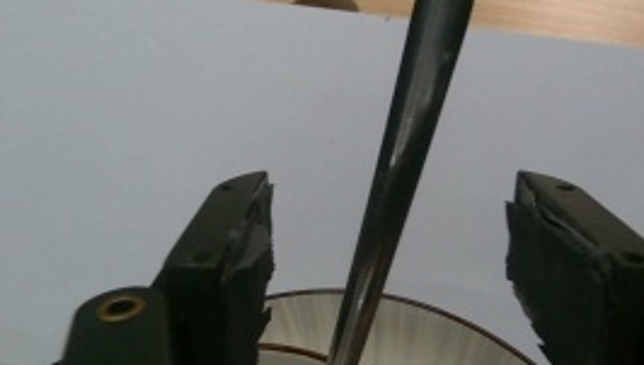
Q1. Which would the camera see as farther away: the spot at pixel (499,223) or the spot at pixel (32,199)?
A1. the spot at pixel (32,199)

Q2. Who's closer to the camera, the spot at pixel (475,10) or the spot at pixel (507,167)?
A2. the spot at pixel (507,167)

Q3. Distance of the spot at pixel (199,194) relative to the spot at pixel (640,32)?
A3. 24.4 cm

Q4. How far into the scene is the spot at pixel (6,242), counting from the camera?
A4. 24.4 cm

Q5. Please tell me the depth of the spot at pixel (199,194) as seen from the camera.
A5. 24.1 cm

